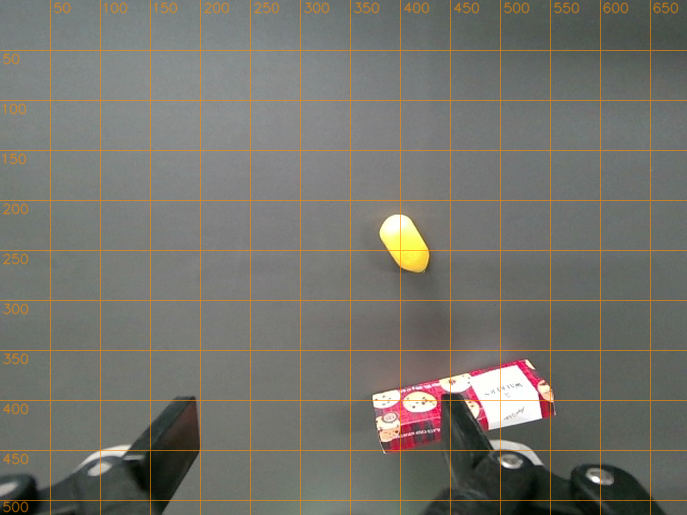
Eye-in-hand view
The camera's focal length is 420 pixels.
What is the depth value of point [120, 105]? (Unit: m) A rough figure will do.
0.54m
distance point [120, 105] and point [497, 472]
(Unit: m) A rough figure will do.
0.61m
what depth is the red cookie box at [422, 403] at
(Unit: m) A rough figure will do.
0.60m
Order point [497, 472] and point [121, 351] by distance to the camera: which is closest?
Point [497, 472]
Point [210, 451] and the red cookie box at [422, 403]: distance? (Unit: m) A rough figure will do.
0.35m
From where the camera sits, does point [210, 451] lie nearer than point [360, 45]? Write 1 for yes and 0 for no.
0
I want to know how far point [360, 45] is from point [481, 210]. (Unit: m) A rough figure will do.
0.27m
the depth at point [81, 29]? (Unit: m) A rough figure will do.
0.52m
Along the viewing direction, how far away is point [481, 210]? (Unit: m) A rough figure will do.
0.57m
